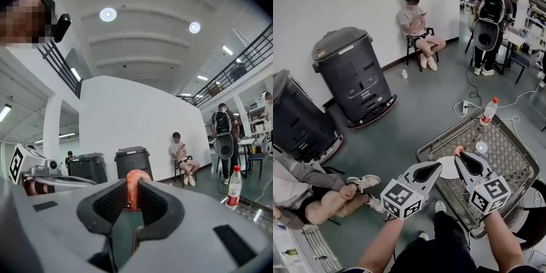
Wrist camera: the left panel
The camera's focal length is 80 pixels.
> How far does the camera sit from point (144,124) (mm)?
roughly 1983mm
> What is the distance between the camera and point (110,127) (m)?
roughly 1.878m
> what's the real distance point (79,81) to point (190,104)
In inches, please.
roughly 150.1in
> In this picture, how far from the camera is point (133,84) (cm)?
roughly 212.8cm
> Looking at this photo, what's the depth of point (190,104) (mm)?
roughly 2296mm
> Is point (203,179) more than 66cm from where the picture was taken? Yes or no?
yes
